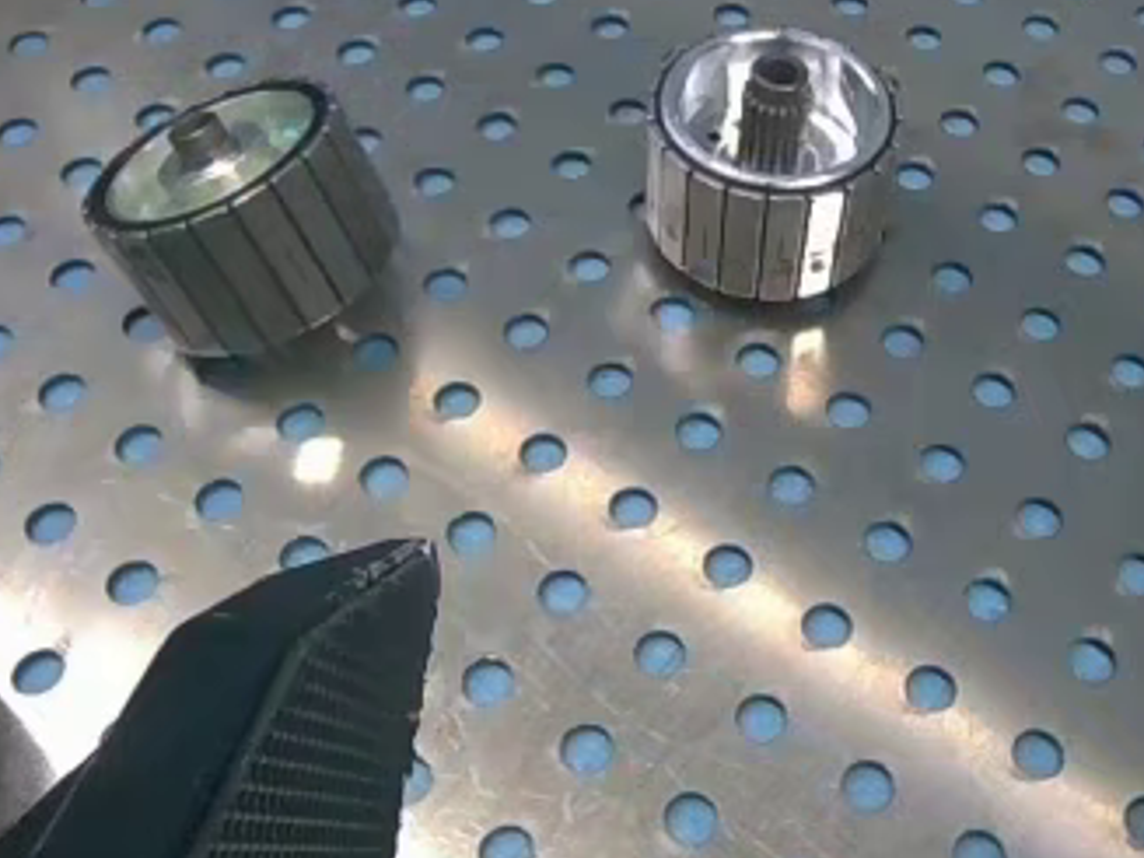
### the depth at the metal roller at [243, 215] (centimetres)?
19 centimetres.

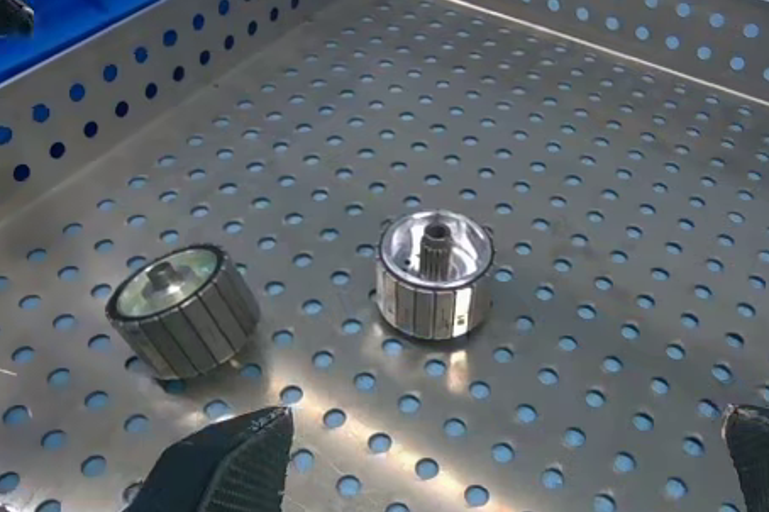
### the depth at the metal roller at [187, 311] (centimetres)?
19 centimetres.

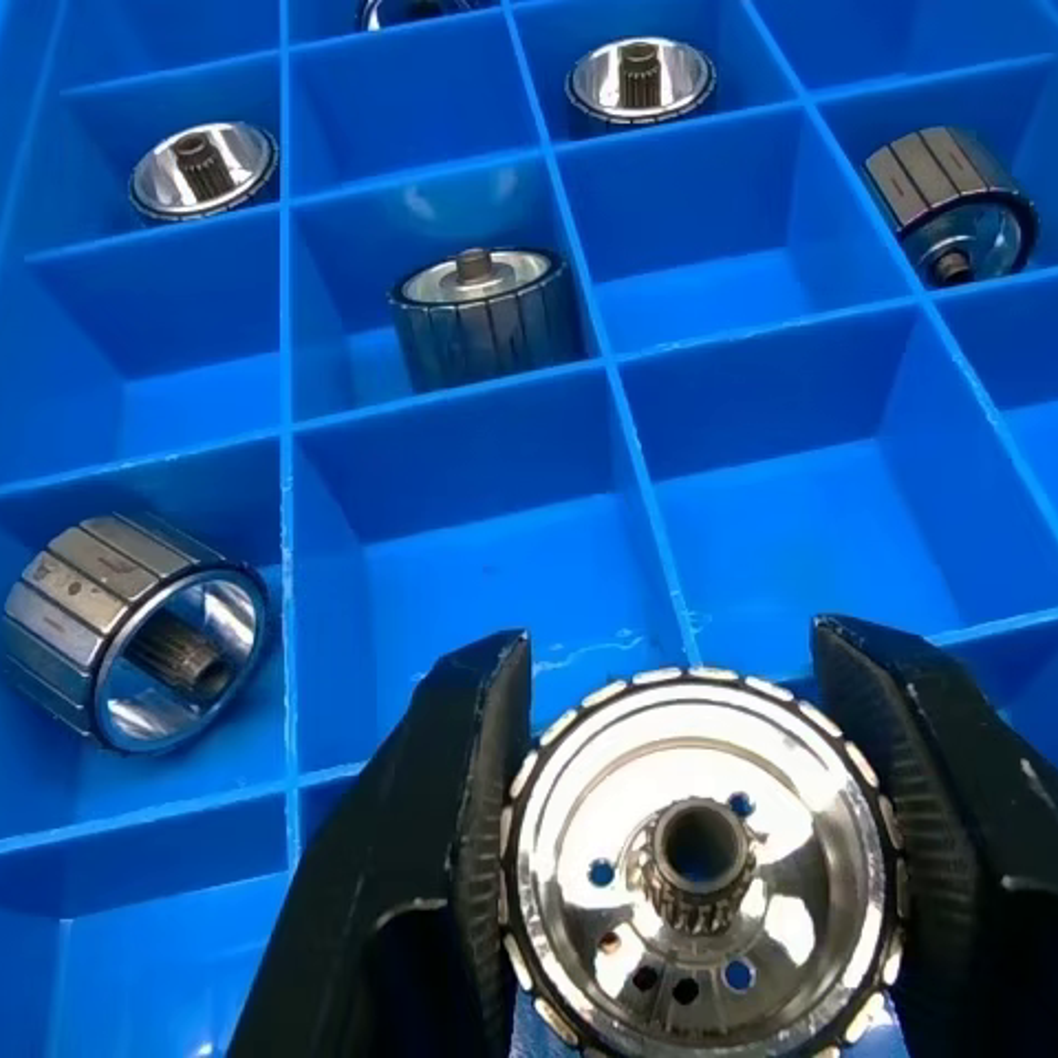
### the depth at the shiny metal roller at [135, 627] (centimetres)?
12 centimetres.

